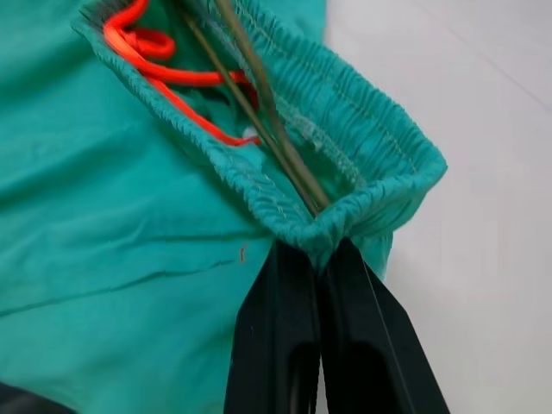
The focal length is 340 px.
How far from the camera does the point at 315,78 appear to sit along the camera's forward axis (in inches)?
4.55

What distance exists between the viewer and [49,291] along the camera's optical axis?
13.7 centimetres

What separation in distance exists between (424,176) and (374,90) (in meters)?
0.036

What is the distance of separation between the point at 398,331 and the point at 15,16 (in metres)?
0.233

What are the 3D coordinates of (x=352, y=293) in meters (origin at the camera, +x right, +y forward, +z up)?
(0.015, 0.065, -0.017)

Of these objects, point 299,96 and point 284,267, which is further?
point 299,96

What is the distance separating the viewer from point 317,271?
0.072 meters

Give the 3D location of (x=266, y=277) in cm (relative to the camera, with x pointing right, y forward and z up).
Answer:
(-0.1, 6.8, -1.4)

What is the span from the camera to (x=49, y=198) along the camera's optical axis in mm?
148

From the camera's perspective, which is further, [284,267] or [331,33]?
[331,33]

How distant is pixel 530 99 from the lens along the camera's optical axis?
30.8 cm

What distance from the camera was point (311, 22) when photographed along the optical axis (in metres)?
0.244

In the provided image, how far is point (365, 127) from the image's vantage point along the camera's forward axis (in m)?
0.103

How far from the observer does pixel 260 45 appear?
0.404ft

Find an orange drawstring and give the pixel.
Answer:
(147, 44)

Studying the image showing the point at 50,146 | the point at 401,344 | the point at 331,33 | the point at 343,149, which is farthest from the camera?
the point at 331,33

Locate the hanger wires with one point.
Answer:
[272,114]
